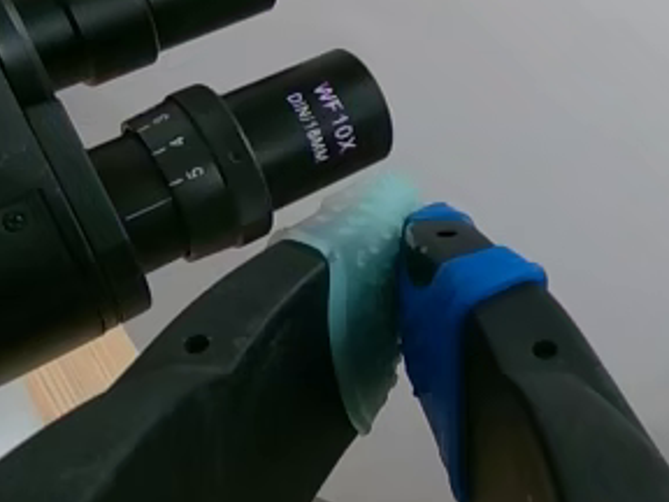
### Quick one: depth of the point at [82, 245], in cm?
17.2 cm

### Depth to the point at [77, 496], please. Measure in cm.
7.1 cm

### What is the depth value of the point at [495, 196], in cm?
106.6 cm

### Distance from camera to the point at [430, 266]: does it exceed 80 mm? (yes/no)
yes

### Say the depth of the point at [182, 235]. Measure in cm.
18.8 cm

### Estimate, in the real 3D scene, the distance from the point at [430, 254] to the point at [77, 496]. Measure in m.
0.050 m

